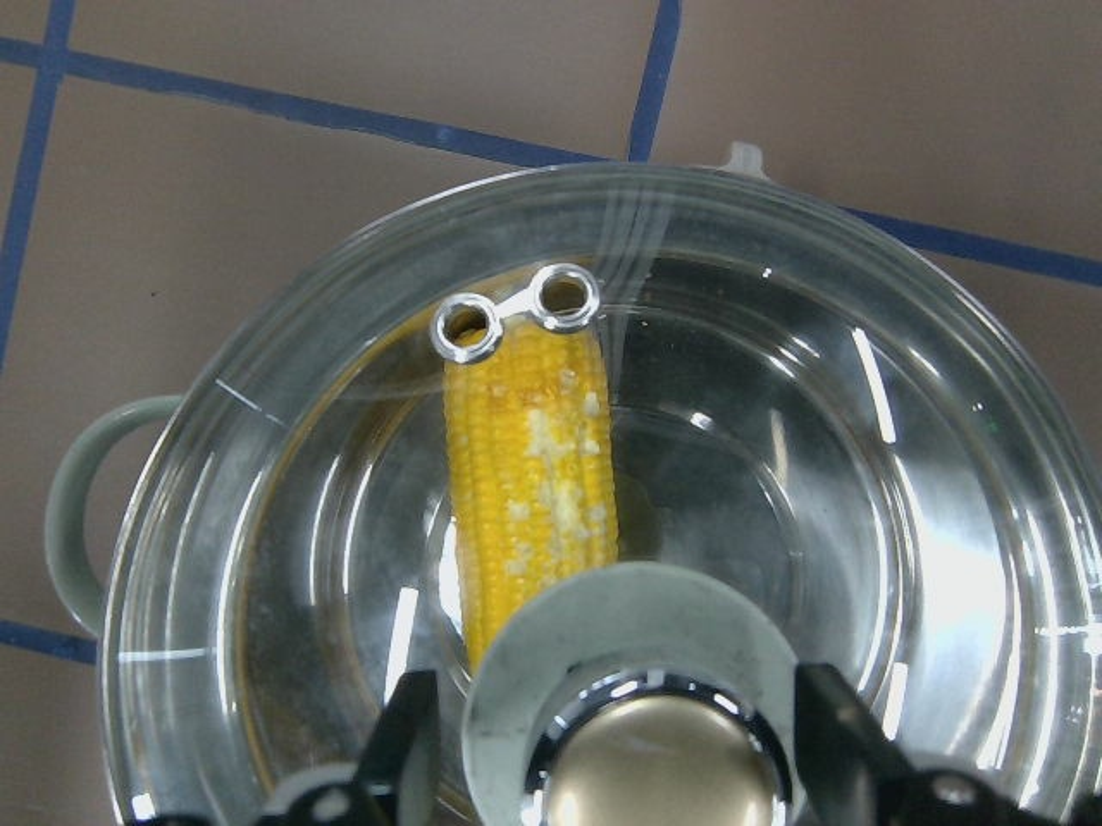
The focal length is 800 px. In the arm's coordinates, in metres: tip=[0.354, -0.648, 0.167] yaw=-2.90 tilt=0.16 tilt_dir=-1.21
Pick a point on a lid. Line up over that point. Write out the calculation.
Lid: pixel (827, 448)
Going straight down, the gripper lands at: (613, 701)
Error right in the picture ≈ 0.076 m
Error up in the picture ≈ 0.048 m
Picture right, in the arm's axes = (cos(yaw), sin(yaw)) = (cos(-2.90), sin(-2.90)) = (-0.971, -0.239)
Picture up, in the arm's axes = (-sin(yaw), cos(yaw)) = (0.239, -0.971)
Move = error right × picture right + error up × picture up = 0.076 × (-0.971, -0.239) + 0.048 × (0.239, -0.971) = (-0.062, -0.065) m
Target = tip + move = (0.354, -0.648) + (-0.062, -0.065) = (0.292, -0.713) m
Distance to move = √((-0.062)² + (-0.065)²) = 0.090 m
Lined up before moving (within 0.02 m)? 0.090 ≥ 0.02, so no
